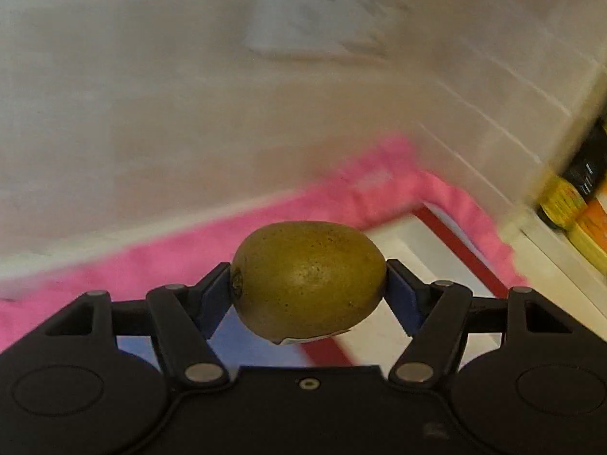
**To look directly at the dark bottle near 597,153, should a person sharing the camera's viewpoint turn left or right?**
Right

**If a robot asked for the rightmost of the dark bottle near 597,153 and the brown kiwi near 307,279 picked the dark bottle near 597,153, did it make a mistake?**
No

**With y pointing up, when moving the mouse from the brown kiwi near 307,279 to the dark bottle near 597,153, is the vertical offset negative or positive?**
Positive

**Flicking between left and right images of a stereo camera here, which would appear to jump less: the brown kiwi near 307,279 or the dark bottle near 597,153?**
The dark bottle

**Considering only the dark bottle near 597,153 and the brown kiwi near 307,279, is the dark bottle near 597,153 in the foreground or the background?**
The background

